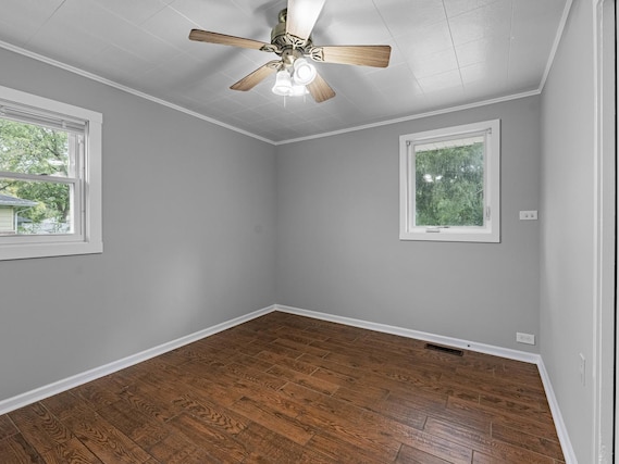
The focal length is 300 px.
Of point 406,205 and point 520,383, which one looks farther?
point 406,205

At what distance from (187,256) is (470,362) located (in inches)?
118

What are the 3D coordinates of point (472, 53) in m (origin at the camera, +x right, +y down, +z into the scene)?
(1.18, -1.29, 2.12)

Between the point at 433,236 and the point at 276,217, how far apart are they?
224 centimetres

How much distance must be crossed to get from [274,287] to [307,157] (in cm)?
196

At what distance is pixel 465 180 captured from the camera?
3138mm

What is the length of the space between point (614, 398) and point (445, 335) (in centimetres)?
206

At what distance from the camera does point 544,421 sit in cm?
190

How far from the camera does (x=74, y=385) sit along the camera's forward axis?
2.34m

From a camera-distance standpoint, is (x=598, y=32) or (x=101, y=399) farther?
(x=101, y=399)

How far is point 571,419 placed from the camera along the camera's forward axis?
5.17 ft

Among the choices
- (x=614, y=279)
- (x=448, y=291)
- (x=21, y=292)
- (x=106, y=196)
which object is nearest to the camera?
(x=614, y=279)

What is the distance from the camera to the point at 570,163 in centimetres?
162

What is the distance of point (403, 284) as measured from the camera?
3.40 meters

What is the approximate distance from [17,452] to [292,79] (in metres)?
2.67

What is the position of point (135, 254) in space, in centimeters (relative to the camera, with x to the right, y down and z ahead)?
(-162, 21, 276)

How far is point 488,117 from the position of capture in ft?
9.55

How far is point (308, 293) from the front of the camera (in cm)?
414

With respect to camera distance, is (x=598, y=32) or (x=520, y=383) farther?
(x=520, y=383)

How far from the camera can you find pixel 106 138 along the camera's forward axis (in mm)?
2537

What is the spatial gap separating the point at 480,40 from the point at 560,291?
1725 millimetres

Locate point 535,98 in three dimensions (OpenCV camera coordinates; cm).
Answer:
(208, -123, 270)

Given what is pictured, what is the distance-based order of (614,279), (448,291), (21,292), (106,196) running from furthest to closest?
(448,291) > (106,196) > (21,292) > (614,279)
